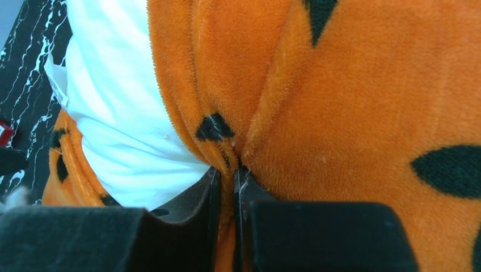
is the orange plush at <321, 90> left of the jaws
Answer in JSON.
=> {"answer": false}
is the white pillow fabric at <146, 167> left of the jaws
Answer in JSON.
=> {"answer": true}
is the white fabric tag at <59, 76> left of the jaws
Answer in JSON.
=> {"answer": true}
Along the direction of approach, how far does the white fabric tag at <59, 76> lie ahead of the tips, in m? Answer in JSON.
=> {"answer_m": 0.068}
